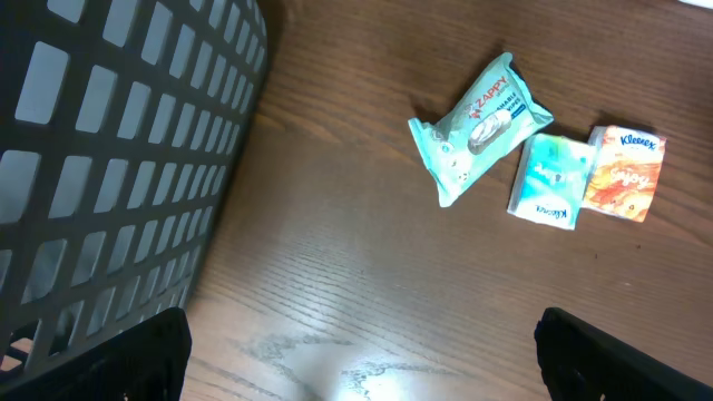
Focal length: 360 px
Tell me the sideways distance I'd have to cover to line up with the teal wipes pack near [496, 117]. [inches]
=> right 4.4
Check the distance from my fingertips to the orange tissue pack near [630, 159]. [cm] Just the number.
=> 30.9
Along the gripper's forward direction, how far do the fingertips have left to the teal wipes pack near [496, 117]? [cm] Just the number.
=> 22.6
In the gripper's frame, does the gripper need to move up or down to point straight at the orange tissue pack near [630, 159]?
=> down
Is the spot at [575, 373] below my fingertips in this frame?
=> yes
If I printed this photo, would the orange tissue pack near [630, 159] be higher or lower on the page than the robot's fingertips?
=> higher
